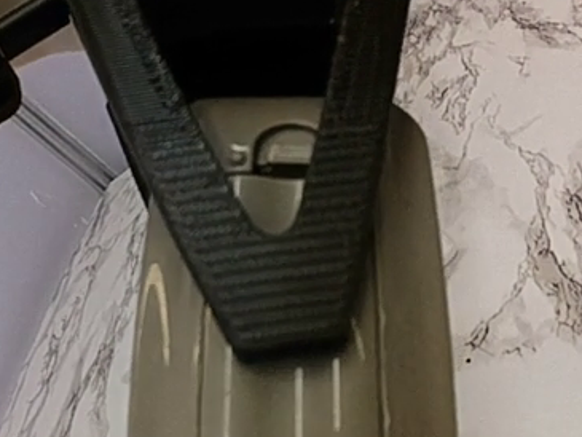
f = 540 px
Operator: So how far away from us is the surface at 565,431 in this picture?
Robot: It's roughly 16.8 centimetres from the lens.
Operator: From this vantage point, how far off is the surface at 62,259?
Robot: Roughly 77.0 centimetres from the viewpoint.
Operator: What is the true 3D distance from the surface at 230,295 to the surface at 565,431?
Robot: approx 16.1 centimetres
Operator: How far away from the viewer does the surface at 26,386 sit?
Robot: It's roughly 56.3 centimetres from the lens.
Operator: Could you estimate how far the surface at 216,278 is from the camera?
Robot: Approximately 7.0 centimetres.
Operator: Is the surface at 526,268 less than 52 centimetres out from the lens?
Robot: Yes.
